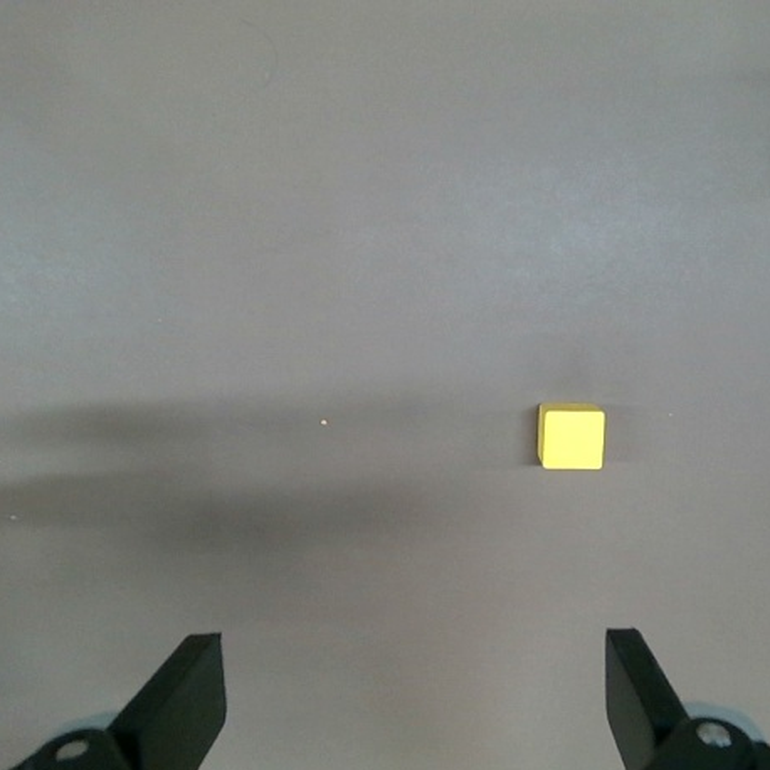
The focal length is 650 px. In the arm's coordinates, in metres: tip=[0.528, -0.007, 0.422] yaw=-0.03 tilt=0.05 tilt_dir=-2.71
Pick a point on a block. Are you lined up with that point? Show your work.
Block: at (570, 437)
Where the gripper would land: (465, 405)
Offset right in the picture ~ 0.090 m
Offset up in the picture ~ -0.022 m
Picture right, in the arm's axes = (cos(yaw), sin(yaw)) = (cos(-0.03), sin(-0.03)) = (1.000, -0.030)
Picture up, in the arm's axes = (-sin(yaw), cos(yaw)) = (0.030, 1.000)
Move = offset right * picture right + offset up * picture up = 0.090 * (1.000, -0.030) + (-0.022) * (0.030, 1.000) = (0.089, -0.025) m
New position = tip + move = (0.528, -0.007) + (0.089, -0.025) = (0.617, -0.032) m
Distance to move = sqrt(0.089**2 + (-0.025)**2) = 0.092 m
Lined up (within 0.02 m)? 0.092 >= 0.02, so no
